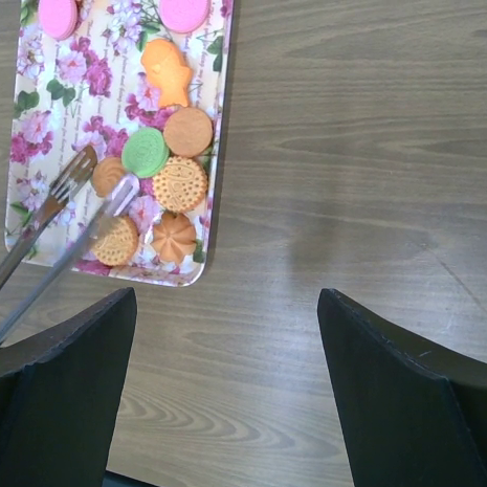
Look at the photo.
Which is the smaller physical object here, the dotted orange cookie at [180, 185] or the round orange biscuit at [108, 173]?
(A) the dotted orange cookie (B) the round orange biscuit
B

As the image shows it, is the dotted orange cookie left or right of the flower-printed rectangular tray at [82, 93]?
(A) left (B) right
B

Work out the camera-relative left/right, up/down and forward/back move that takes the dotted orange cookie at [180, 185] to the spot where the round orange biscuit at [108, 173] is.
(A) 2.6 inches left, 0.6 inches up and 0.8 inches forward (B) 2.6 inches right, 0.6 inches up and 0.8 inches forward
A

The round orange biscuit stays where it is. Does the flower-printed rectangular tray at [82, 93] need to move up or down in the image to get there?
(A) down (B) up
A

